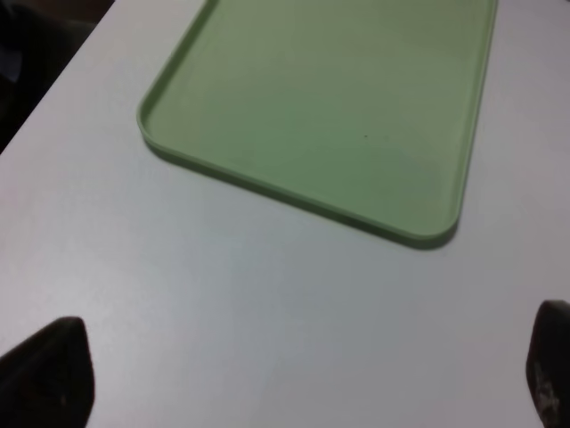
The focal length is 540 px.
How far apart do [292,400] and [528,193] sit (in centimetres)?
25.4

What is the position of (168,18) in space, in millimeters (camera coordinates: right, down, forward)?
(-103, -173, 491)

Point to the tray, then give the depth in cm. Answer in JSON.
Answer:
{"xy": [339, 97], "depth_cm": 46.4}

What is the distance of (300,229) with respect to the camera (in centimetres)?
39.8

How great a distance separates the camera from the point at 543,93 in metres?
0.499

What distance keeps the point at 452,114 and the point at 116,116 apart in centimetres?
28.1

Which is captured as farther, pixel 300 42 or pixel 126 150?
pixel 300 42

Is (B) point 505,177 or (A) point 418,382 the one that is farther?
(B) point 505,177

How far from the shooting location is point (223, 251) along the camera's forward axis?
38.2 centimetres

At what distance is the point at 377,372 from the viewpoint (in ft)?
1.154

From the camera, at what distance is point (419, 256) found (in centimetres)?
39.8

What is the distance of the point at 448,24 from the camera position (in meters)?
0.528

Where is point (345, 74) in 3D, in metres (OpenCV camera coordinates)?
(0.054, -0.120, 0.478)

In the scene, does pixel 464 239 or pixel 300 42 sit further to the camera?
pixel 300 42

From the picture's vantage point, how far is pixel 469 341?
370 millimetres

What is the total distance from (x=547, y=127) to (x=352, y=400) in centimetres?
30.1

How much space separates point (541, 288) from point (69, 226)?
1.113 ft

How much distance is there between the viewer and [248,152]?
1.390 ft
